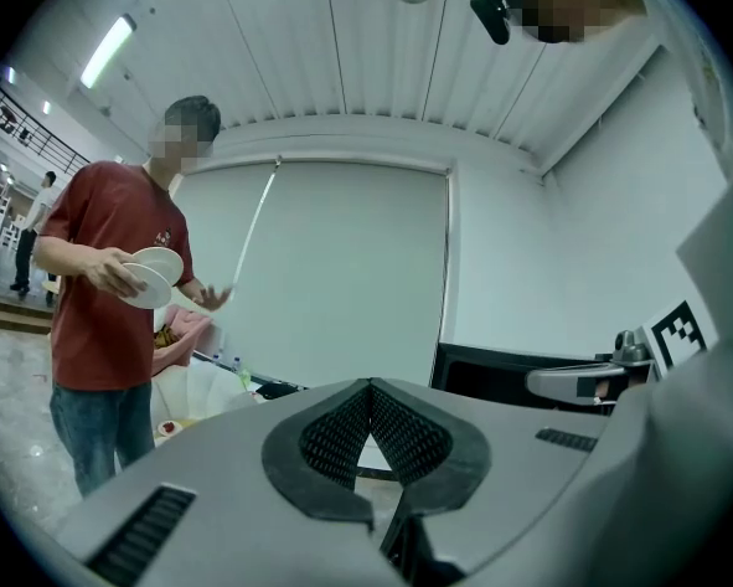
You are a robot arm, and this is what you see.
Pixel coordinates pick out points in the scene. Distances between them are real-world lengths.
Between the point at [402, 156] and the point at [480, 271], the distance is one hundred eighteen centimetres.
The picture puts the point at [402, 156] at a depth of one hundred forty-one centimetres.
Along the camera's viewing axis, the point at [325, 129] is one hundred thirty-four centimetres out.
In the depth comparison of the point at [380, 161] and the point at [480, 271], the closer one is the point at [480, 271].
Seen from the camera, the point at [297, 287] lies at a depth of one hundred thirty-four centimetres.
